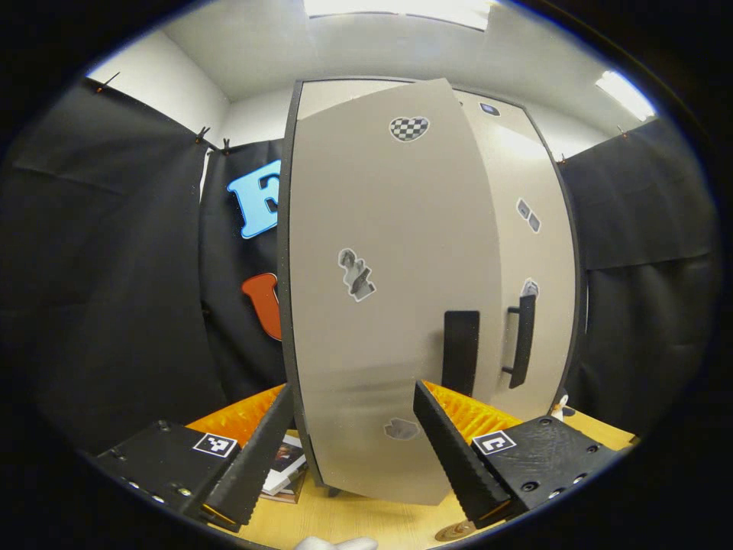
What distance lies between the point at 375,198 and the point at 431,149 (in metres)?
0.083

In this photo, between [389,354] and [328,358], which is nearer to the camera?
[389,354]

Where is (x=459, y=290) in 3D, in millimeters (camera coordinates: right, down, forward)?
(79, 15, 201)

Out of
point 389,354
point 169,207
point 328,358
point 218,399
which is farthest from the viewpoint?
point 218,399

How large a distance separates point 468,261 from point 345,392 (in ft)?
0.702

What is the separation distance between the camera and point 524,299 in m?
0.197

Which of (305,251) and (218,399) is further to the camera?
(218,399)

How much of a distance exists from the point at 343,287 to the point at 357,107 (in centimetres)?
26.2

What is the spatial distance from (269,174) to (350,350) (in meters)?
0.856

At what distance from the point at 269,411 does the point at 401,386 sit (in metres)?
0.162

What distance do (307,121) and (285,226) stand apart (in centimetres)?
18.9

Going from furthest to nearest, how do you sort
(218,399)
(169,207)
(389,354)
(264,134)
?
(264,134)
(218,399)
(169,207)
(389,354)

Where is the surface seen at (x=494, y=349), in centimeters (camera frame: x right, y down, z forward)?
(11.1, 7.2, 18.5)

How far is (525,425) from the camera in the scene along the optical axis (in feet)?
0.218

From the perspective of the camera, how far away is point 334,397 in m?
0.273

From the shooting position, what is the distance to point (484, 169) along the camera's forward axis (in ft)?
0.611

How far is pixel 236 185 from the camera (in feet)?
2.672

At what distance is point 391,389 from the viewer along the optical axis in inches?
9.19

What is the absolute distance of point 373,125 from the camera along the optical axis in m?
0.239

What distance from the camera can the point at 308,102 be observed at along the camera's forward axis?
0.311 metres

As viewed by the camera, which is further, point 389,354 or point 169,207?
point 169,207

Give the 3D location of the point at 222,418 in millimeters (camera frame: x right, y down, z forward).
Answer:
(-68, 77, 83)

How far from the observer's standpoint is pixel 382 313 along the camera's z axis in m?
0.240
